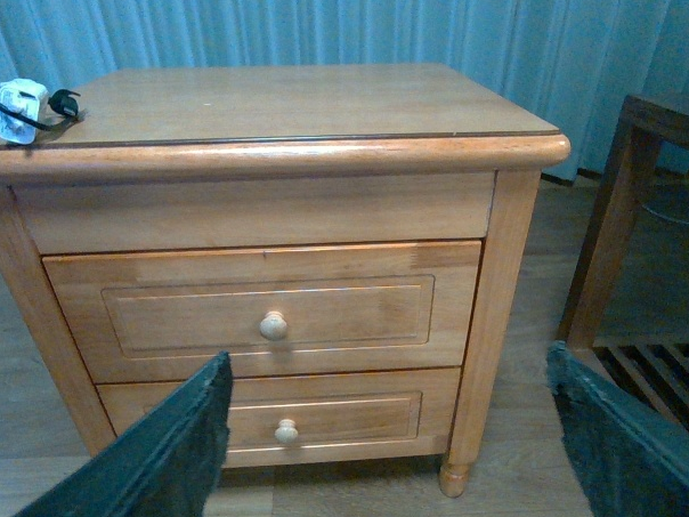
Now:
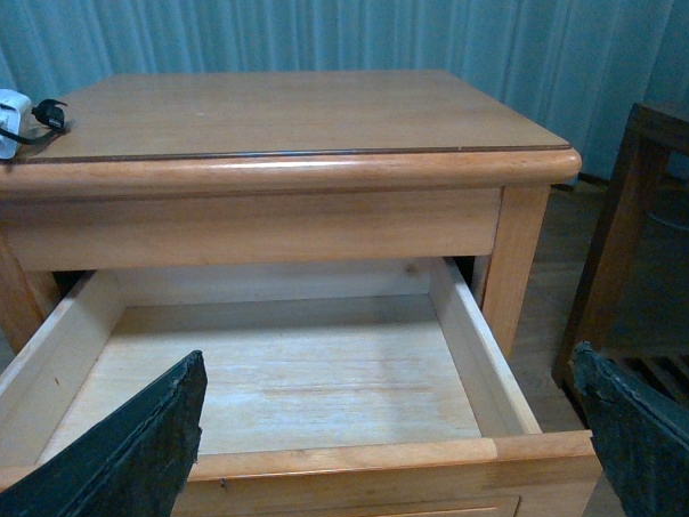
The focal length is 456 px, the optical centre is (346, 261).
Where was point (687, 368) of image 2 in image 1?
[680, 355]
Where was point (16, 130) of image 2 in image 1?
[35, 117]
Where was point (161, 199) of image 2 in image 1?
[171, 182]
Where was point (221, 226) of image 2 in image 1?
[228, 209]
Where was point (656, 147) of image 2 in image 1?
[648, 138]
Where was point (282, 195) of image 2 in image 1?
[286, 179]
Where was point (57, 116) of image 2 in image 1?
[71, 106]
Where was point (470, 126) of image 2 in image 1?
[465, 114]
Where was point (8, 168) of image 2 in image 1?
[28, 153]
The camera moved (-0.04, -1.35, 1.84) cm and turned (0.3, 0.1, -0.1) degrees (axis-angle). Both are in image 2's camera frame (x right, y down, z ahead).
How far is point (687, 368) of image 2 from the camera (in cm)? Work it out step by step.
Match in image 1: (680, 355)
Lens distortion: small
Without the rotation = (680, 355) rotated by (-0.3, -0.1, 0.1) degrees = (679, 358)
Disparity in y = 358 - 368 = -10 px
Pixels from centre = 358 - 261 = 97 px
Depth = (focal length * move down - pixels from centre * move ahead) / disparity = (456 * (-1.35) - 97 * 1.84) / (-10) = (-615.6 - 178.48) / (-10) = -794.08 / (-10) = 79.4 cm
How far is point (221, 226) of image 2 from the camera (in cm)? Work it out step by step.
Match in image 1: (228, 209)
Lens distortion: small
Without the rotation = (228, 209) rotated by (-0.3, -0.1, 0.1) degrees = (227, 211)
Disparity in y = 211 - 226 = -15 px
Pixels from centre = 211 - 261 = -50 px
Depth = (focal length * move down - pixels from centre * move ahead) / disparity = (456 * (-1.35) - (-50) * 1.84) / (-15) = (-615.6 - (-92)) / (-15) = -523.6 / (-15) = 34.9 cm
